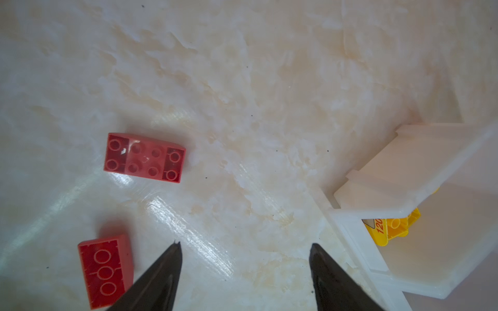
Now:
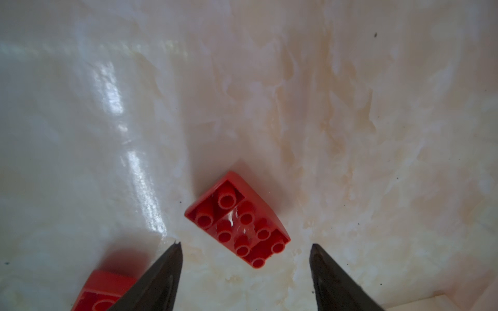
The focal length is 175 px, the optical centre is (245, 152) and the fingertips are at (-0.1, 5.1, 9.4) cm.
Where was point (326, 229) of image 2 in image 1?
[230, 133]
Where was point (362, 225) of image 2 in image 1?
[257, 114]
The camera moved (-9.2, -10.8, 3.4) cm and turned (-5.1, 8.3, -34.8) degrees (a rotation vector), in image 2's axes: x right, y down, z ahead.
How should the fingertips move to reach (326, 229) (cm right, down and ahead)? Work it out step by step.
Match in image 1: (230, 133)
Lens distortion: small
Without the rotation = (230, 133) rotated by (5.1, -8.3, 34.8) degrees = (224, 104)
Parallax in y = 104 - 229 = -125 px
Pixels from centre = 104 - 152 = -48 px
Depth = (focal length * move down - pixels from centre * move ahead) / parallax = (175 * (-10.8) - (-48) * 3.4) / (-125) = (-1890 - (-163.2)) / (-125) = -1726.8 / (-125) = 13.8 cm
Right of the camera ≈ 6.4 cm
Down from the camera ≈ 5.7 cm
Offset = (right, down, depth) - fingertips = (6.4, 5.7, 13.8) - (-0.1, 5.1, 9.4) = (6.5, 0.6, 4.4) cm
Would the fingertips close on that exact spot? no
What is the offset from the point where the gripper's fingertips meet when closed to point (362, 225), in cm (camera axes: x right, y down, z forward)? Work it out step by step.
Match in image 1: (257, 114)
Lens distortion: small
Without the rotation = (257, 114) rotated by (5.1, -8.3, 34.8) degrees = (258, 105)
Parallax in y = 105 - 225 = -120 px
Pixels from centre = 105 - 152 = -47 px
Depth = (focal length * move down - pixels from centre * move ahead) / parallax = (175 * (-10.8) - (-47) * 3.4) / (-120) = (-1890 - (-159.8)) / (-120) = -1730.2 / (-120) = 14.4 cm
Right of the camera ≈ 9.7 cm
Down from the camera ≈ 5.6 cm
Offset = (right, down, depth) - fingertips = (9.7, 5.6, 14.4) - (-0.1, 5.1, 9.4) = (9.8, 0.5, 5.0) cm
Would the fingertips close on that exact spot? no
